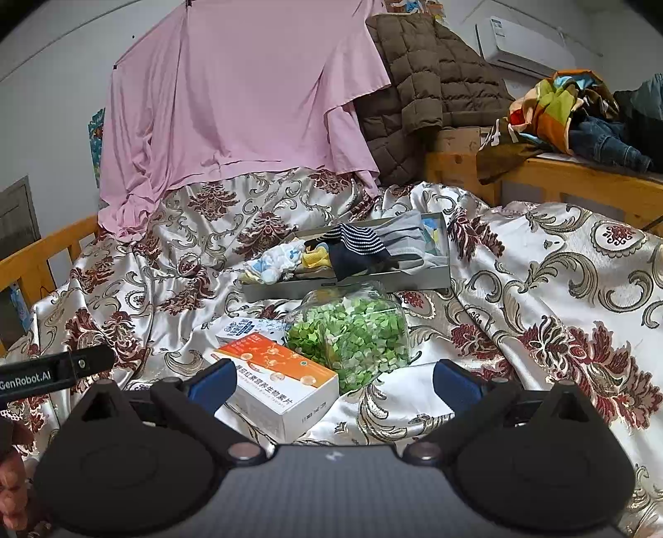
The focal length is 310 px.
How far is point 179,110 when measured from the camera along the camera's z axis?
980 mm

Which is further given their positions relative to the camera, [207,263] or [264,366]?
[207,263]

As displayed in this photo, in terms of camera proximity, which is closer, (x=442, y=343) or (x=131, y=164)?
(x=442, y=343)

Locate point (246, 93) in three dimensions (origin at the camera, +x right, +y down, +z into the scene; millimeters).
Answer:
(-355, -778, 1015)

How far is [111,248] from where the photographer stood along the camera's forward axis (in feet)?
2.145

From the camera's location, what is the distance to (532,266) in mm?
356

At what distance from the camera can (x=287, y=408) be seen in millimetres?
239

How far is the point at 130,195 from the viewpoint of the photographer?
94.4cm

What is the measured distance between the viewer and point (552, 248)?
1.075 ft

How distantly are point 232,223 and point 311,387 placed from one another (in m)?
0.624

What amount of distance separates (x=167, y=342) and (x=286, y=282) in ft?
0.692

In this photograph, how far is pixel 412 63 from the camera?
70.7cm

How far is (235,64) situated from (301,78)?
0.932 ft

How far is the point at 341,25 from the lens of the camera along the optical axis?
3.194ft

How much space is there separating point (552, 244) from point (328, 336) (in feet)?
1.028

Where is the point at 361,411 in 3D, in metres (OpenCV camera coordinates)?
(0.024, 0.113, 0.264)

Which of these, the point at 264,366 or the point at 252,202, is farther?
the point at 252,202
